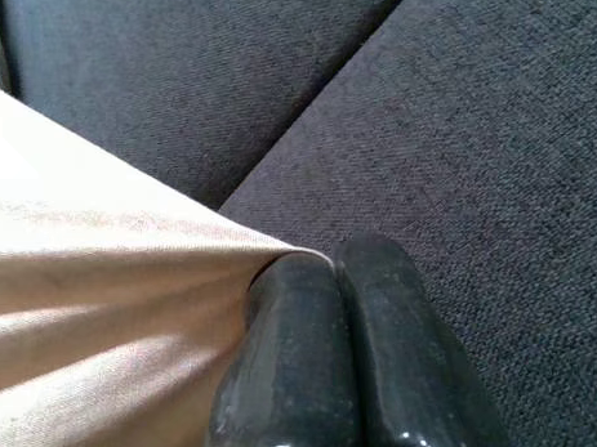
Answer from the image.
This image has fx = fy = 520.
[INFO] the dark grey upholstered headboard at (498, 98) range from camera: 134 mm
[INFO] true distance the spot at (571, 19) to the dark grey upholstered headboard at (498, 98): 25 mm
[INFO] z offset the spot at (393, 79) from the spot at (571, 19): 30 mm
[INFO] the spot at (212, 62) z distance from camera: 218 mm
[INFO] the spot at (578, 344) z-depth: 105 mm
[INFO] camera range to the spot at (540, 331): 110 mm
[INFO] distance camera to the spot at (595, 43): 124 mm
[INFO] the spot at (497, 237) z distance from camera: 122 mm
